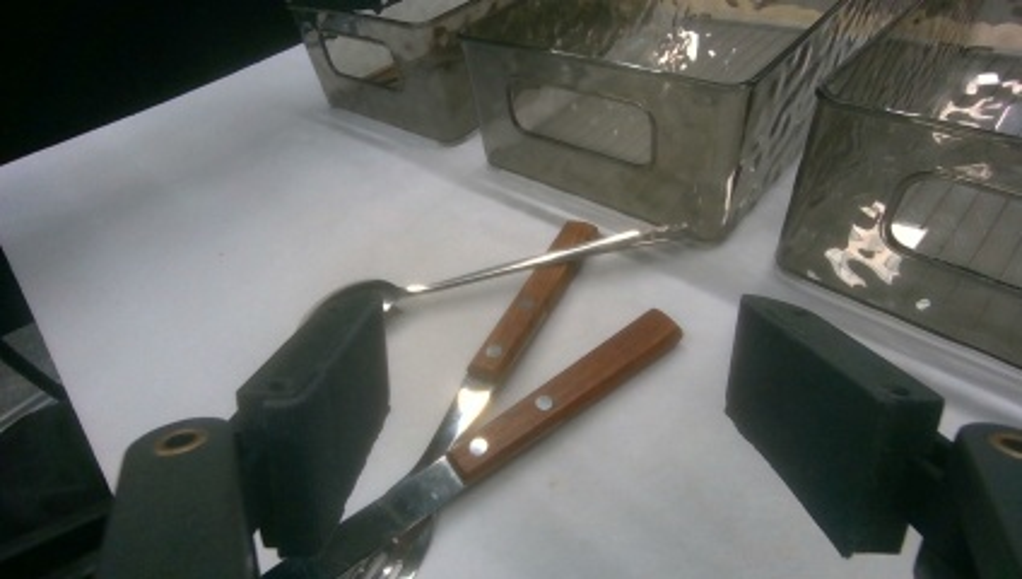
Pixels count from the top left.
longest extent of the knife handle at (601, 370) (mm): 96
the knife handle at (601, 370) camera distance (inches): 7
